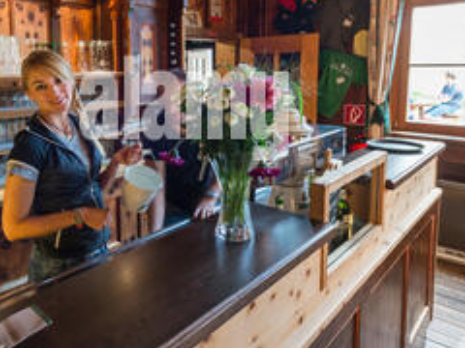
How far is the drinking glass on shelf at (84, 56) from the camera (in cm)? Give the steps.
Endpoints: (84, 40), (83, 72)
Actual span ~ 24.8 cm
Span in pixels = sqrt((84 - 83)**2 + (72 - 40)**2) = 32 px
Focal length ~ 420 px
Distance = focal length * actual span / span in pixels = 420 * 24.8 / 32 = 325.5 cm
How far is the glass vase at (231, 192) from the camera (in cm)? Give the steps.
Endpoints: (234, 143), (236, 242)
Actual span ~ 29.4 cm
Span in pixels = sqrt((236 - 234)**2 + (242 - 143)**2) = 99 px
Distance = focal length * actual span / span in pixels = 420 * 29.4 / 99 = 124.7 cm
